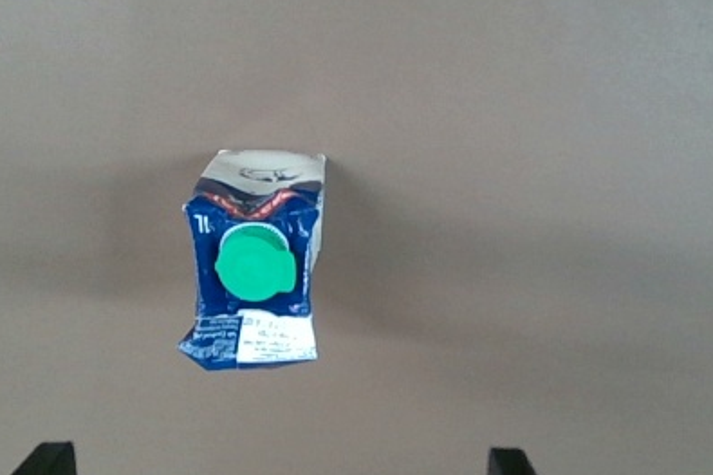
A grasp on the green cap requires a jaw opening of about 1.4 inches.
